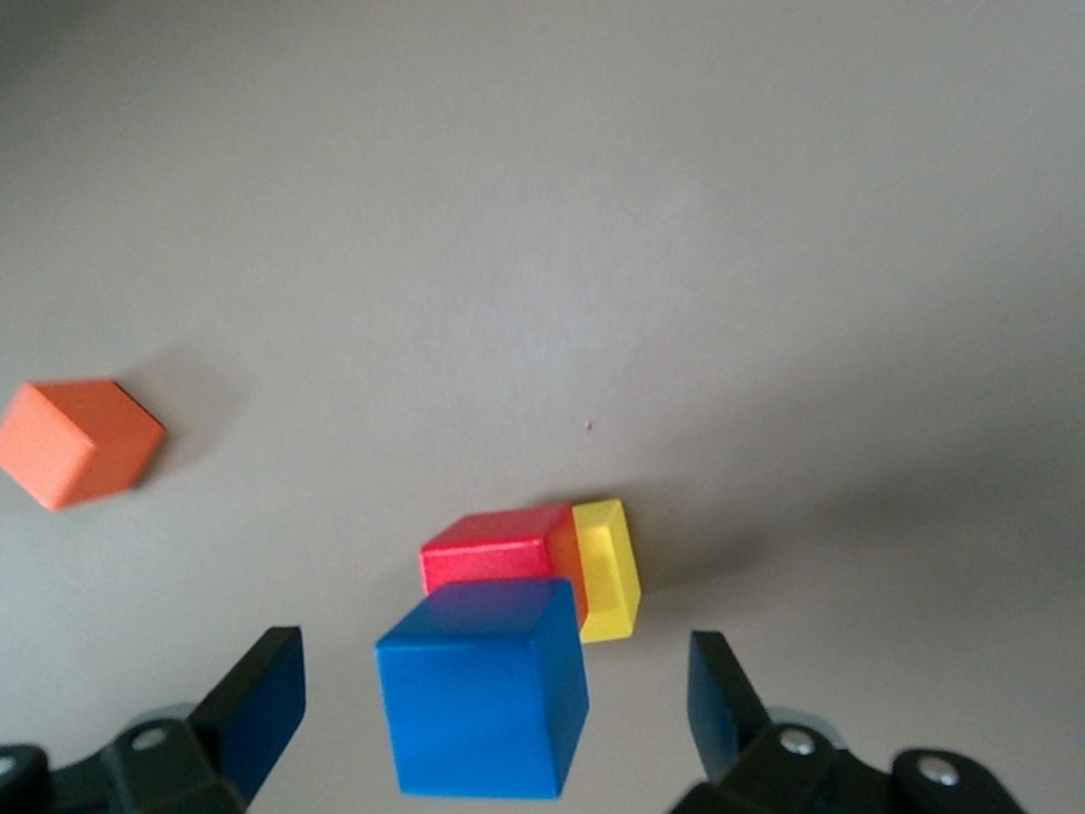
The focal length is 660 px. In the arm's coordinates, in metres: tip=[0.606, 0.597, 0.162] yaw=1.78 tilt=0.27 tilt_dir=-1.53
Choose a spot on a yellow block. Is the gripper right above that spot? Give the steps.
Yellow block: pixel (612, 580)
Spot straight below the gripper: (529, 614)
Gap right in the picture ≈ 0.009 m
Gap up in the picture ≈ -0.020 m (measured parallel to the ground, though from here the point appears above the landing spot)
Picture right, in the arm's axes = (cos(yaw), sin(yaw)) = (cos(1.78), sin(1.78)) = (-0.208, 0.978)
Picture up, in the arm's axes = (-sin(yaw), cos(yaw)) = (-0.978, -0.208)
Move = gap right × picture right + gap up × picture up = 0.009 × (-0.208, 0.978) + (-0.020) × (-0.978, -0.208) = (0.018, 0.013) m
Goal = tip + move = (0.606, 0.597) + (0.018, 0.013) = (0.624, 0.610) m
Length of the move = √(0.018² + 0.013²) = 0.022 m
Lined up (within 0.02 m)? 0.022 ≥ 0.02, so no
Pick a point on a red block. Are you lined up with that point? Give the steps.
Red block: pixel (521, 543)
Spot straight below the gripper: (529, 614)
Gap right in the picture ≈ -0.015 m
Gap up in the picture ≈ 0.008 m
Picture right, in the arm's axes = (cos(yaw), sin(yaw)) = (cos(1.78), sin(1.78)) = (-0.208, 0.978)
Picture up, in the arm's axes = (-sin(yaw), cos(yaw)) = (-0.978, -0.208)
Move = gap right × picture right + gap up × picture up = -0.015 × (-0.208, 0.978) + 0.008 × (-0.978, -0.208) = (-0.005, -0.016) m
Goal = tip + move = (0.606, 0.597) + (-0.005, -0.016) = (0.601, 0.581) m
Length of the move = √((-0.005)² + (-0.016)²) = 0.017 m
Lined up (within 0.02 m)? 0.017 < 0.02, so yes
